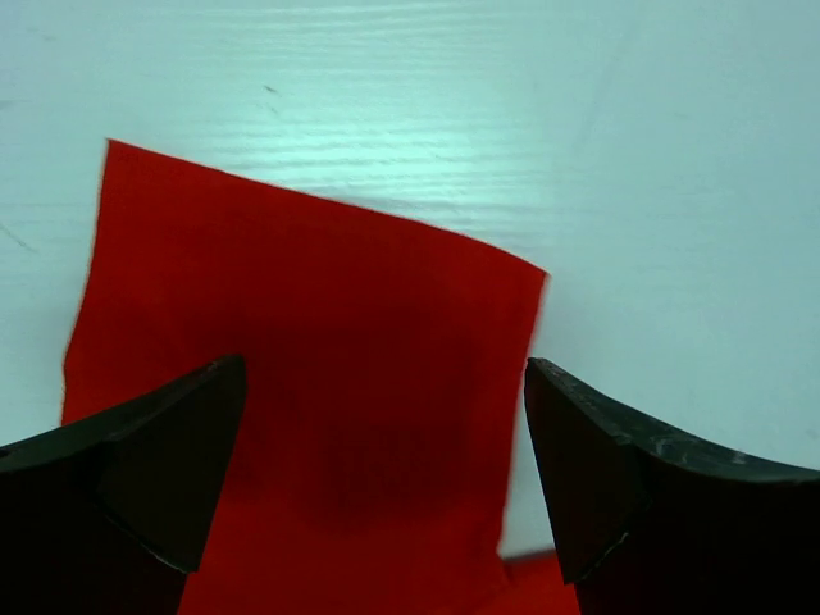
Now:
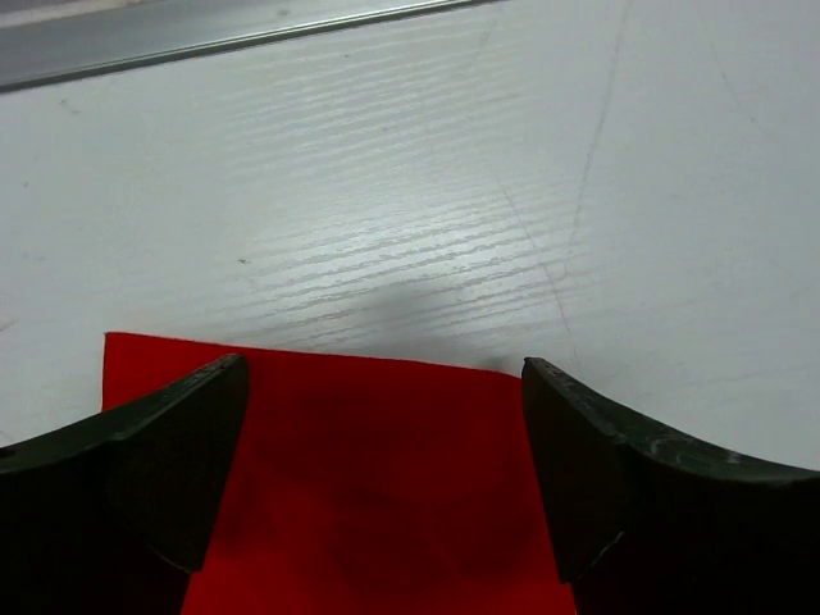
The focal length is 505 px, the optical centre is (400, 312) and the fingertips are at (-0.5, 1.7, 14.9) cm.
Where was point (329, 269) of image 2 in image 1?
[355, 117]
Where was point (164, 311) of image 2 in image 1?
[177, 127]
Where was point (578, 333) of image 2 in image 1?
[569, 232]
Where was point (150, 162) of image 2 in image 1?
out of view
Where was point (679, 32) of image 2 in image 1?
out of view
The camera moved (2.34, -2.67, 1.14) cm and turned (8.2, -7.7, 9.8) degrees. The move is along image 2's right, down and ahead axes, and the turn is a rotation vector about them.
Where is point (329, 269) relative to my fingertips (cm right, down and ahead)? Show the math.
Same point in image 1: (355, 117)
Lens distortion: small
With the camera's turn undone = (355, 117) rotated by (-8.2, 7.7, -9.8) degrees = (398, 201)
Parallax in x = 398 - 329 = 69 px
Pixels from centre = 398 - 400 = -2 px
Depth = (focal length * move right - pixels from centre * move ahead) / parallax = (505 * 2.34 - (-2) * 1.14) / 69 = (1181.7 - (-2.28)) / 69 = 1183.98 / 69 = 17.2 cm
Right of the camera = (x - centre x) * depth / focal length = (329 - 400) * 17.2 / 505 = -2.4 cm
Down from the camera = (y - centre y) * depth / focal length = (269 - 312) * 17.2 / 505 = -1.5 cm
Offset = (right, down, depth) - fingertips = (-2.4, -1.5, 17.2) - (-0.5, 1.7, 14.9) = (-1.9, -3.2, 2.3) cm
Between the fingers? no
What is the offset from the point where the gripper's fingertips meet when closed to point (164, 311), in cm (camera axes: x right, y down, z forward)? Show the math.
Same point in image 1: (177, 127)
Lens distortion: small
With the camera's turn undone = (177, 127) rotated by (-8.2, 7.7, -9.8) degrees = (240, 243)
Parallax in x = 240 - 164 = 76 px
Pixels from centre = 240 - 400 = -160 px
Depth = (focal length * move right - pixels from centre * move ahead) / parallax = (505 * 2.34 - (-160) * 1.14) / 76 = (1181.7 - (-182.4)) / 76 = 1364.1 / 76 = 17.9 cm
Right of the camera = (x - centre x) * depth / focal length = (164 - 400) * 17.9 / 505 = -8.4 cm
Down from the camera = (y - centre y) * depth / focal length = (311 - 312) * 17.9 / 505 = 0.0 cm
Offset = (right, down, depth) - fingertips = (-8.4, 0.0, 17.9) - (-0.5, 1.7, 14.9) = (-7.9, -1.7, 3.0) cm
Between the fingers? no
